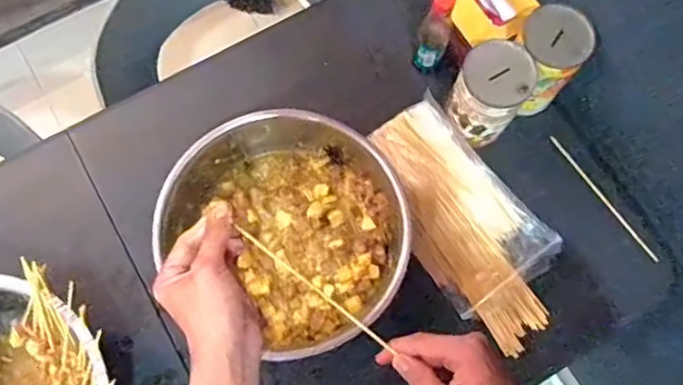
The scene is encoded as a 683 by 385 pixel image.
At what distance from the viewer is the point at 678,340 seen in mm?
786

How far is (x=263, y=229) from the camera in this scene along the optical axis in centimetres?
74.0

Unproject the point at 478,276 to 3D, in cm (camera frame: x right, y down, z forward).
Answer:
(17.0, 10.4, 73.5)

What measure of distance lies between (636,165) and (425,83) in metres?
0.291

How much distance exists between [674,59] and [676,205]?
0.185m

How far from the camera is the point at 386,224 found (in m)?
0.722

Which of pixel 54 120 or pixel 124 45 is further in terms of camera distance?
pixel 54 120

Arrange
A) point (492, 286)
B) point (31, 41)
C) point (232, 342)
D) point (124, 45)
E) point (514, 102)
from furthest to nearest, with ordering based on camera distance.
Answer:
1. point (31, 41)
2. point (124, 45)
3. point (492, 286)
4. point (514, 102)
5. point (232, 342)

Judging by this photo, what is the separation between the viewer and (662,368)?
2.657 feet

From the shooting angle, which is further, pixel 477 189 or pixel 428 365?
pixel 477 189

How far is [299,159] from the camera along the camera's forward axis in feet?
2.481

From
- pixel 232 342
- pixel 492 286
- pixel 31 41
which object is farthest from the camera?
pixel 31 41

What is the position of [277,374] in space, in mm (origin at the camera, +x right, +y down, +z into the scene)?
(-77, 219, 711)

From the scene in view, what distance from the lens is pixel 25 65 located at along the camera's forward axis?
5.085ft

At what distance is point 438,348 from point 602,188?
0.456 m

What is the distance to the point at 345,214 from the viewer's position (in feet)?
2.438

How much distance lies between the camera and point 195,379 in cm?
41.7

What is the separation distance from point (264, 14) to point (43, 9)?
0.569 meters

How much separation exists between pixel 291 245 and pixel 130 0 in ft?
1.431

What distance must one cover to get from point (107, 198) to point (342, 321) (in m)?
0.347

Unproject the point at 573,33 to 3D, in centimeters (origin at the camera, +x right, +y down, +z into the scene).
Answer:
(27.4, -18.8, 69.8)

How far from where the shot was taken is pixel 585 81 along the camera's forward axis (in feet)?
2.560

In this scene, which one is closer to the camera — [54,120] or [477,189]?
[477,189]
